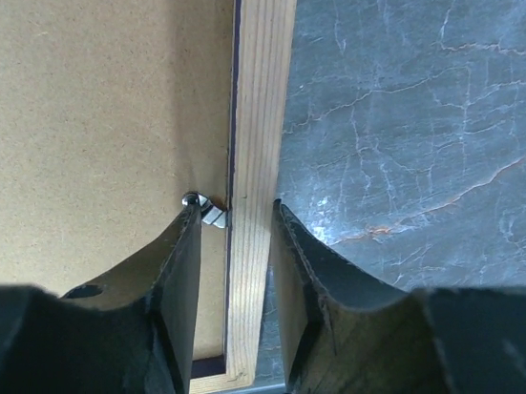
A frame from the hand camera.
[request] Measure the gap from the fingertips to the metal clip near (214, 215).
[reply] 0.4 in.
